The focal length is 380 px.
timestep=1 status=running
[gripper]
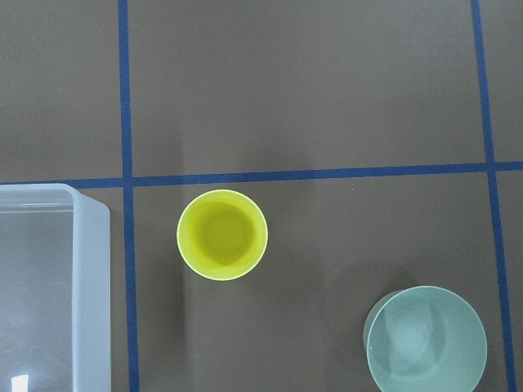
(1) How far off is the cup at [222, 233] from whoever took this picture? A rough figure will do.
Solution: 40cm, roughly.
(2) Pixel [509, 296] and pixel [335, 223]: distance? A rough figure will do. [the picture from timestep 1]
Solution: It's about 21cm.
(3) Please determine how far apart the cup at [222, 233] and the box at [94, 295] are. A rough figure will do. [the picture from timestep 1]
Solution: 13cm or so.
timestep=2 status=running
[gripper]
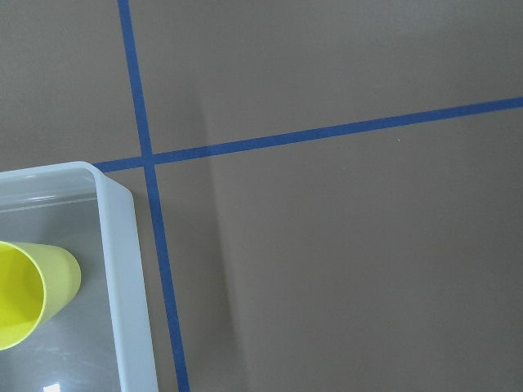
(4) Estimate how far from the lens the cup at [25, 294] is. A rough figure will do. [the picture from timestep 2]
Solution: 34cm from the camera.
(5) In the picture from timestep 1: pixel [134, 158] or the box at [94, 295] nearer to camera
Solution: The closer one is the box at [94, 295].
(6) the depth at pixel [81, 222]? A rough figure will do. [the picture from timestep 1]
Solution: Around 31cm.
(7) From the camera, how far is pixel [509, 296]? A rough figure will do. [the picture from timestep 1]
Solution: 42cm, roughly.
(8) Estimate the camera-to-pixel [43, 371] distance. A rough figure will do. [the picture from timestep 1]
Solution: About 38cm.
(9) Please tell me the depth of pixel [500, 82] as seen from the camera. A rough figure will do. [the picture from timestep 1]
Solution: 43cm or so.
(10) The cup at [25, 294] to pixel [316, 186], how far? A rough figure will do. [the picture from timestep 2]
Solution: It's about 28cm.
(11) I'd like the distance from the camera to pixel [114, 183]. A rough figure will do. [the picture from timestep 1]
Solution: Roughly 40cm from the viewpoint.
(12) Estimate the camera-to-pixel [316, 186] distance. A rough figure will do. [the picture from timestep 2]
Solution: Its depth is about 36cm.
